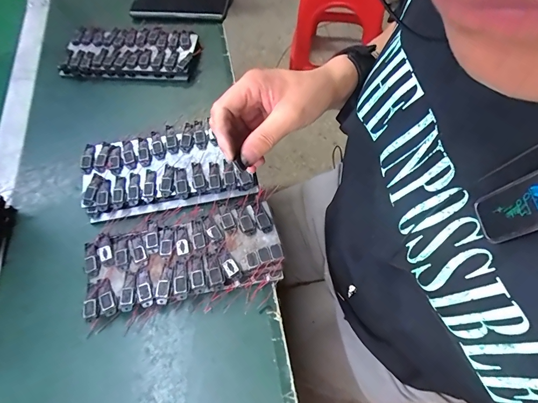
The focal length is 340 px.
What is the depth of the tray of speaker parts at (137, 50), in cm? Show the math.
Endpoints: (66, 51), (199, 54)
Physical span ≈ 20.3 cm
Span in pixels = √((199 - 66)² + (54 - 51)²) = 133 px
Depth = focal length · physical span / span in pixels = 340 · 20.3 / 133 = 51.9 cm
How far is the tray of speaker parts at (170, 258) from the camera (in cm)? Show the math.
Endpoints: (86, 276), (278, 234)
Physical span ≈ 20.4 cm
Span in pixels = √((278 - 86)² + (276 - 234)²) = 197 px
Depth = focal length · physical span / span in pixels = 340 · 20.4 / 197 = 35.2 cm
